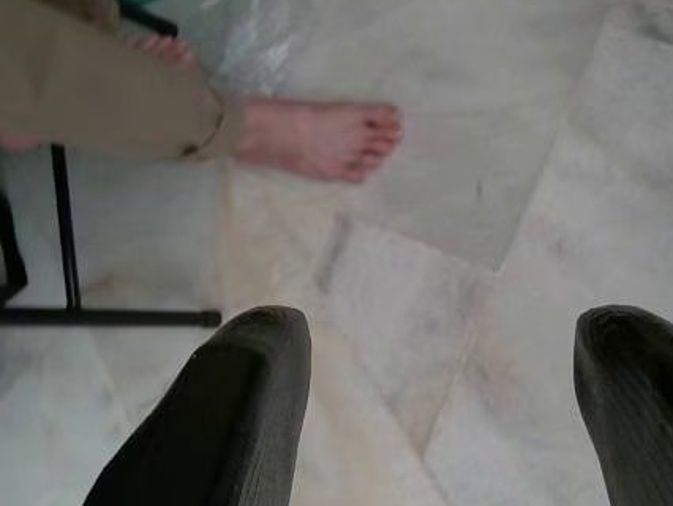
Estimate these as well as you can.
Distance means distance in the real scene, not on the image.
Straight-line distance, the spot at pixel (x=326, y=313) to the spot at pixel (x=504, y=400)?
~0.223m
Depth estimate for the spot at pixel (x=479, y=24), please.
~0.716m
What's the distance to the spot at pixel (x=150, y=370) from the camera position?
~0.860m
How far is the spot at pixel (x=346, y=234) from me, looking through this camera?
~0.741m
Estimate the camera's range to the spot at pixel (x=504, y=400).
~0.635m
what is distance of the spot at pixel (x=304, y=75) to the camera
~0.808m
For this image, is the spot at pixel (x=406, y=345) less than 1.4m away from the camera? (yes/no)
Yes
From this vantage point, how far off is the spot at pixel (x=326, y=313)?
~0.735m
